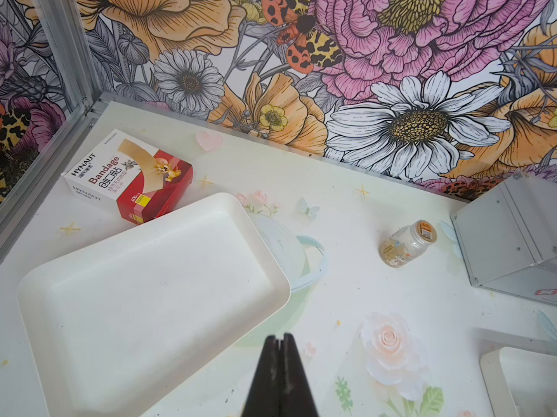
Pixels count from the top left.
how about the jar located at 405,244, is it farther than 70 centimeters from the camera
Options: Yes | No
No
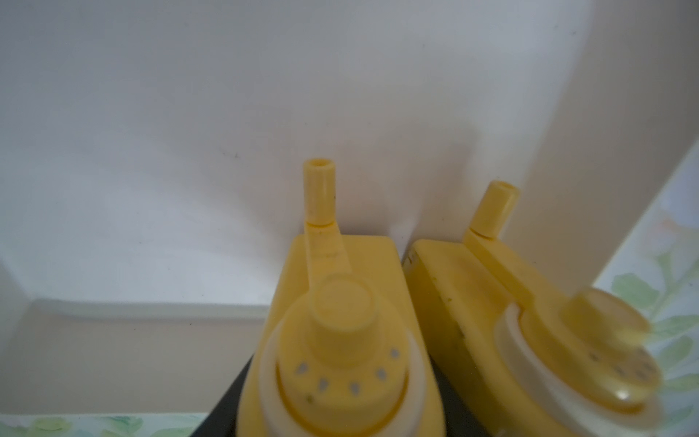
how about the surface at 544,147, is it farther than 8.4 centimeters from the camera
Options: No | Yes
Yes
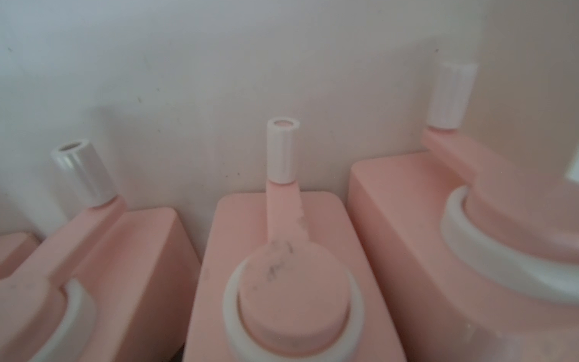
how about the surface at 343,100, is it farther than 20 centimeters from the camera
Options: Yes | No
No
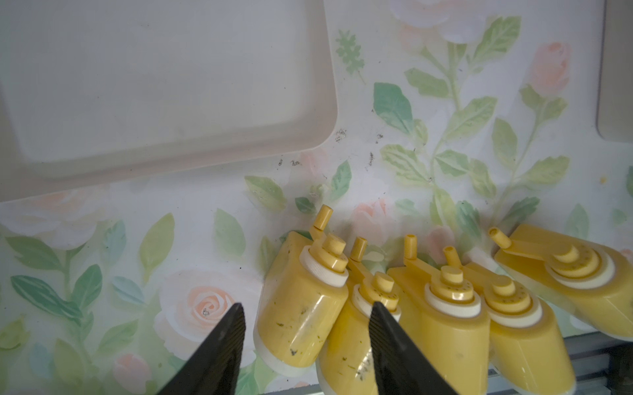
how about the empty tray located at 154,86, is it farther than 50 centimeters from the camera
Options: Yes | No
No
